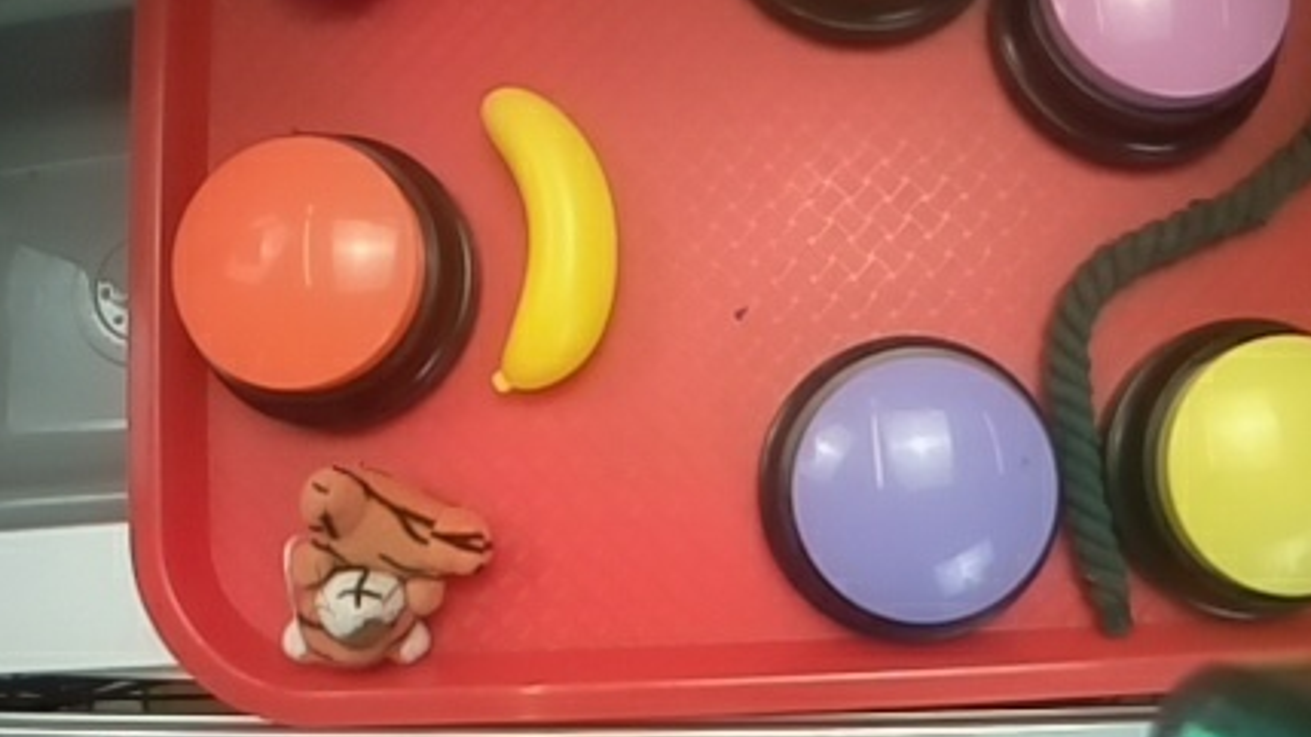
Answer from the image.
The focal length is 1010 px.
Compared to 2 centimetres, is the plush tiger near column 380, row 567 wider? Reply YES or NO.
YES
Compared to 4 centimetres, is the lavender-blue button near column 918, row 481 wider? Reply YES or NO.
YES
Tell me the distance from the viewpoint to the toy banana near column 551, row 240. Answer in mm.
284 millimetres
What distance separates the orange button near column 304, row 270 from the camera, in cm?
27.2 centimetres
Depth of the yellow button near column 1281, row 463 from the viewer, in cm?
27.0 centimetres
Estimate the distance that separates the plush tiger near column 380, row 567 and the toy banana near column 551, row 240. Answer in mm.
103 millimetres
